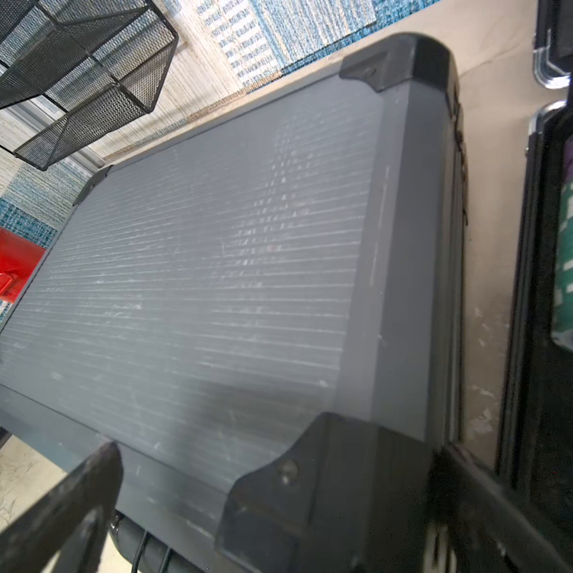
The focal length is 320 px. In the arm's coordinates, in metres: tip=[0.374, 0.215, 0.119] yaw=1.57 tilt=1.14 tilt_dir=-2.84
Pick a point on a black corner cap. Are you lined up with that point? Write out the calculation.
Black corner cap: at (408, 56)
Going straight down, the gripper lands at: (282, 468)
Offset right in the image ≈ 0.068 m
Offset up in the image ≈ 0.141 m
Image right, in the arm's axes = (cos(yaw), sin(yaw)) = (cos(1.57), sin(1.57)) = (0.001, 1.000)
Image up, in the arm's axes = (-sin(yaw), cos(yaw)) = (-1.000, 0.001)
Move = offset right * image right + offset up * image up = 0.068 * (0.001, 1.000) + 0.141 * (-1.000, 0.001) = (-0.141, 0.068) m
Goal = tip + move = (0.374, 0.215) + (-0.141, 0.068) = (0.233, 0.283) m
Distance to move = sqrt((-0.141)^2 + 0.068^2) = 0.157 m
Lined up (within 0.02 m)? 0.157 >= 0.02, so no
